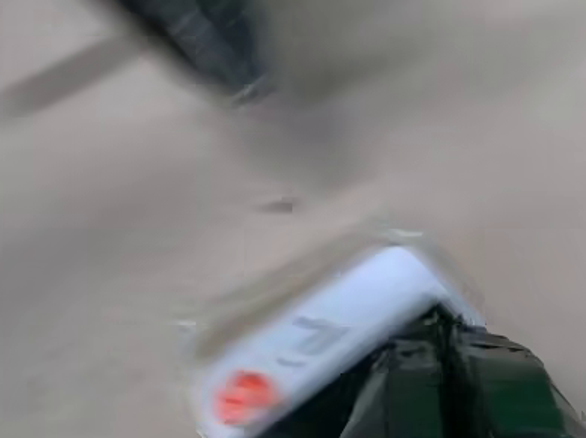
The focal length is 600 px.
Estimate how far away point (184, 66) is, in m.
0.12
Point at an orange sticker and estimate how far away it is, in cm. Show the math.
Pixel: (249, 392)
Opposite edges: (216, 414), (270, 379)
Size in pixels = √((270 - 216)² + (414 - 379)²) = 64 px
True size ≈ 1.3 cm
Depth = focal length · true size / size in pixels = 600 · 1.3 / 64 = 12.2 cm
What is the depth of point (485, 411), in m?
0.07
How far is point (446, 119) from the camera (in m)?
0.15
